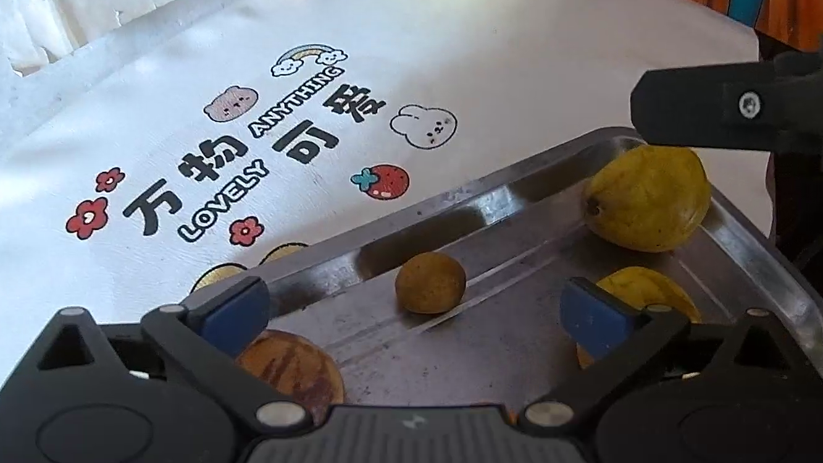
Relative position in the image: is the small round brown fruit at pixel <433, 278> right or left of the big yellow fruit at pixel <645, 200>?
Left

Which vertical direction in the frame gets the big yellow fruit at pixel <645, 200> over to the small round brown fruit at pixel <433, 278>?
Down

